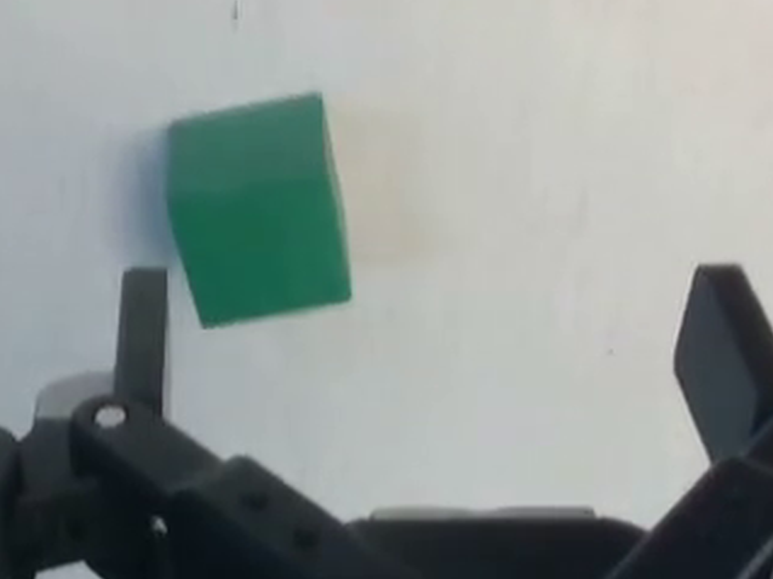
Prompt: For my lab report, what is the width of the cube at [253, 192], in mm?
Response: 51

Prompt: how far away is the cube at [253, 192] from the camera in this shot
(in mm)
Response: 441

